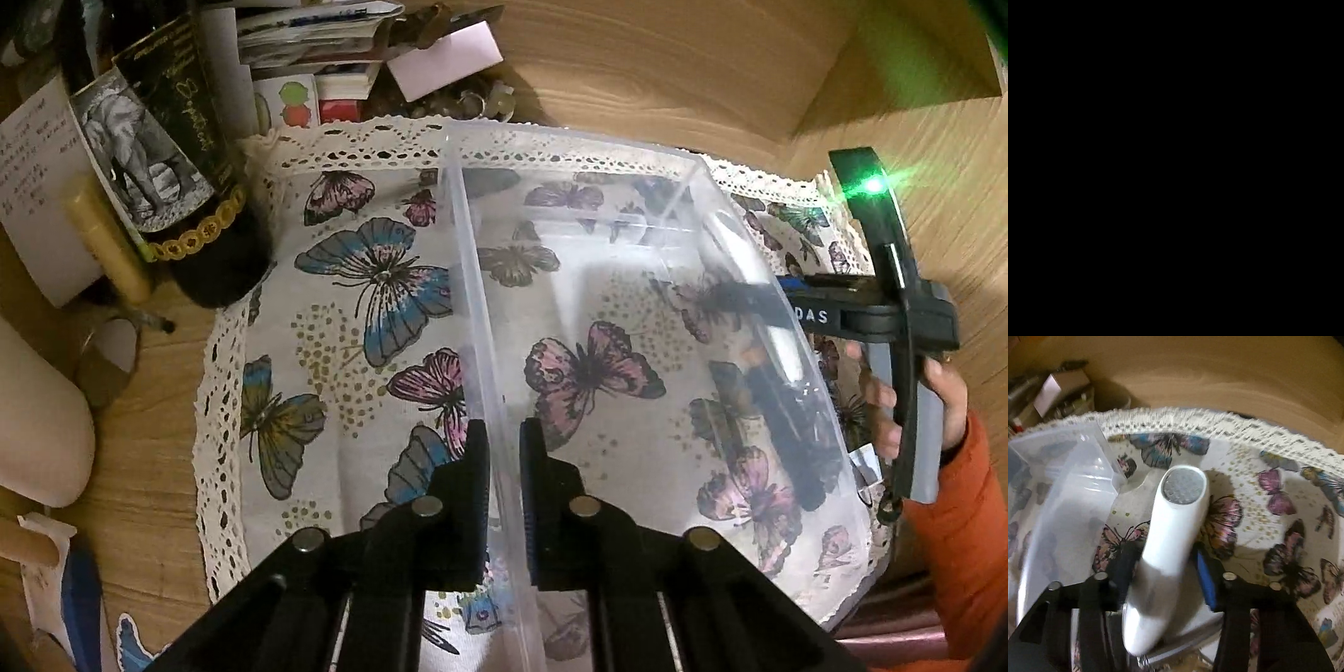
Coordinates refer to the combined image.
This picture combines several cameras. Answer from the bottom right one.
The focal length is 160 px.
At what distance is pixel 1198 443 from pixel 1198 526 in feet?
0.327

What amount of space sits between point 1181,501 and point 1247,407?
0.669 feet

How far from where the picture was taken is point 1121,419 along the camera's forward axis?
16.4cm

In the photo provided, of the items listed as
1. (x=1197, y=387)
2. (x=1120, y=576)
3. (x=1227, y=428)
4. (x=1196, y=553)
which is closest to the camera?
(x=1120, y=576)

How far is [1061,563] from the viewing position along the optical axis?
11.9cm

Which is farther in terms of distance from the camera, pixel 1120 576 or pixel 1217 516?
pixel 1217 516

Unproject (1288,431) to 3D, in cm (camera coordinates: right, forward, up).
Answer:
(13.6, 14.1, 8.7)

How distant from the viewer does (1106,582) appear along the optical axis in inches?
2.67

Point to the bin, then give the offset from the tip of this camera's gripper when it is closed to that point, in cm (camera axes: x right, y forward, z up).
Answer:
(1046, 501), offset (-15.0, 2.1, 4.3)

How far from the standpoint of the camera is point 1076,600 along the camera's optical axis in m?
0.058

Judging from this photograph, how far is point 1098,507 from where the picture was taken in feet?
0.467

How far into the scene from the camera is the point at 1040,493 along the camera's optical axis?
15.5 cm

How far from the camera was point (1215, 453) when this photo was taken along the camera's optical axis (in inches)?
6.25

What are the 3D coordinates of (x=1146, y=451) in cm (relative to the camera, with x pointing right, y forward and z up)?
(-3.1, 16.3, 5.7)

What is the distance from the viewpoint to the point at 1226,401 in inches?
7.73

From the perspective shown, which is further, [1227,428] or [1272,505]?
[1227,428]

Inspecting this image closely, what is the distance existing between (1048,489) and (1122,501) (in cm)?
11.7

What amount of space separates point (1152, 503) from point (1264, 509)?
10.5cm
